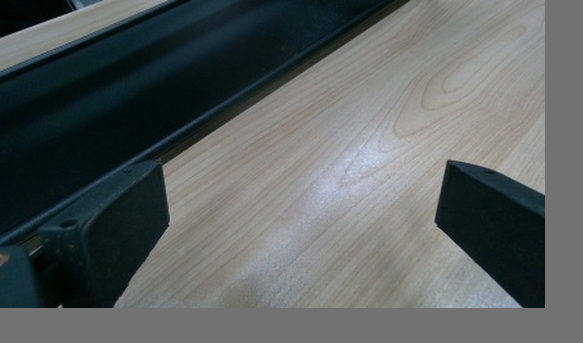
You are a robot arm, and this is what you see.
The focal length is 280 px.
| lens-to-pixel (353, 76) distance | 10.1 in. |
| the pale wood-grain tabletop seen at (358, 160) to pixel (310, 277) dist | 3.5 in. |
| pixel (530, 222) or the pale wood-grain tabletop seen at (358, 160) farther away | The pale wood-grain tabletop seen at (358, 160). |
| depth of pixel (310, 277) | 6.1 in. |
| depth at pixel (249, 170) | 8.0 in. |
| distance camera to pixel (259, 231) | 6.8 in. |
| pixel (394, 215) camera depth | 6.8 in. |
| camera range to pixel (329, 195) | 7.3 in. |
